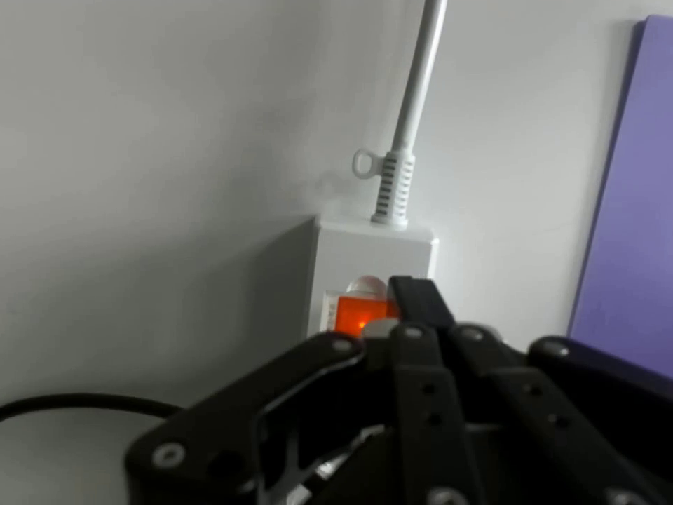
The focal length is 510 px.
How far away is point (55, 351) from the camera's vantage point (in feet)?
0.825

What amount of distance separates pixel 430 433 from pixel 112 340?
8.18 inches

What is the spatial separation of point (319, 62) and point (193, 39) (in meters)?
0.056

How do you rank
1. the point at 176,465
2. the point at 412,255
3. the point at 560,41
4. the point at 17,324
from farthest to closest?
the point at 17,324
the point at 560,41
the point at 412,255
the point at 176,465

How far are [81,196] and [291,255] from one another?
0.335 feet

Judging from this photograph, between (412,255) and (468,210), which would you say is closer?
(412,255)

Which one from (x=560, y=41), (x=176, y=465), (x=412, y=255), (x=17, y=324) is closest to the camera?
(x=176, y=465)

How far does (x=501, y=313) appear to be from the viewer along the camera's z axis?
9.52 inches

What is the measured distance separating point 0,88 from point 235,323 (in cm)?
15.1

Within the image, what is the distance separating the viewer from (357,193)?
234mm

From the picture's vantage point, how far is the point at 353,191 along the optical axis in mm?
234

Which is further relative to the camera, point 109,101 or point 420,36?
point 109,101

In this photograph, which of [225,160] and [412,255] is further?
[225,160]

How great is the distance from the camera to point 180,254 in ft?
0.791

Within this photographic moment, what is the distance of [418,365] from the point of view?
0.110 meters

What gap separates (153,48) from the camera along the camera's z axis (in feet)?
0.739

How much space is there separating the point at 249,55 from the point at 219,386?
6.16 inches

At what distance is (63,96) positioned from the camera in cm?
23.0

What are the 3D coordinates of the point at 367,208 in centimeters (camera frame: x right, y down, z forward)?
(1.4, -2.0, 23.5)

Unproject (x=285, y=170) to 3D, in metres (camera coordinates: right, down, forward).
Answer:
(-0.023, -0.037, 0.233)

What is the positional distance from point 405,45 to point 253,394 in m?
0.175

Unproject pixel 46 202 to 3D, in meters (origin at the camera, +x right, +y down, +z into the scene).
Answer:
(-0.136, -0.024, 0.238)

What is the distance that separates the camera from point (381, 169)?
0.212 meters
